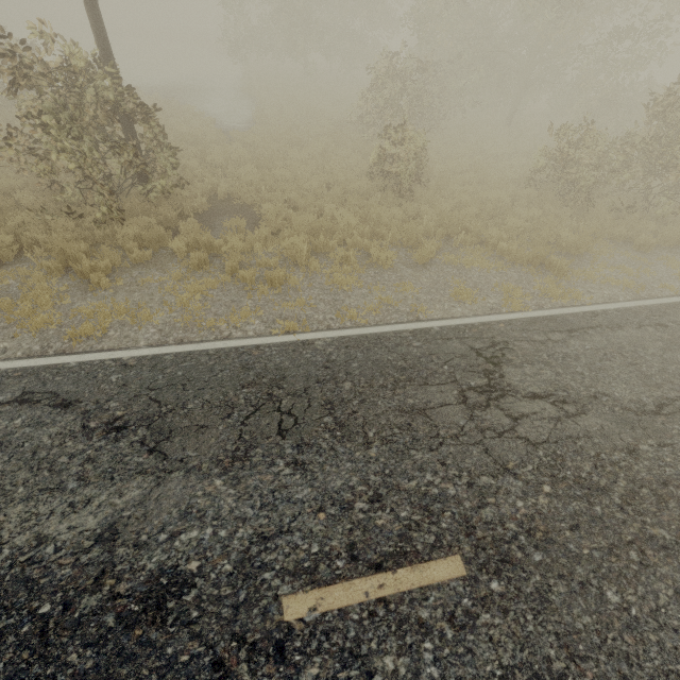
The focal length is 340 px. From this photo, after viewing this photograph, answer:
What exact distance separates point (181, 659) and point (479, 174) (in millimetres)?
14329

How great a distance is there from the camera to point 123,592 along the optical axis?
3.04 metres

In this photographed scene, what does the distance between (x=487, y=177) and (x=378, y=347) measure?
33.2ft

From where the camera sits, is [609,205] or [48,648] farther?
[609,205]

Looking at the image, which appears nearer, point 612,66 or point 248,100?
point 612,66

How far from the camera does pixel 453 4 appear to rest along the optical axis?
15.6 meters

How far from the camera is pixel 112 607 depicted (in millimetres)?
2955

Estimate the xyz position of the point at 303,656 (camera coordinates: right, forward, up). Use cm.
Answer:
(-30, 281, -261)

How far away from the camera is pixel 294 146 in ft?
46.4

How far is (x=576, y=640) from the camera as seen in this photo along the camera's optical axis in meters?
3.01

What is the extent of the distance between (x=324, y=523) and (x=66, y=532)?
100 inches

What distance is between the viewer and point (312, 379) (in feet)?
16.5

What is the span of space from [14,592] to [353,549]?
3025mm

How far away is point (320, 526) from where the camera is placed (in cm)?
354

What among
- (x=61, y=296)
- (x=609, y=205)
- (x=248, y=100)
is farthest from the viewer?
(x=248, y=100)

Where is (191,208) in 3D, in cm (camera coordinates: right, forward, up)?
(-420, 963, 372)

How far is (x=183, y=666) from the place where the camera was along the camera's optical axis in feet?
8.92

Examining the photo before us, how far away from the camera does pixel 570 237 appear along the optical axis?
866cm

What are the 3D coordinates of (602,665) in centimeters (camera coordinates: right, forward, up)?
(224, 290, -277)

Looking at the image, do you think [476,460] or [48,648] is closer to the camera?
[48,648]

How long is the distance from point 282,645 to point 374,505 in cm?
144

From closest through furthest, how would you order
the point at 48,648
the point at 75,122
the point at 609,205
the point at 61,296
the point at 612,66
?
the point at 48,648
the point at 61,296
the point at 75,122
the point at 609,205
the point at 612,66
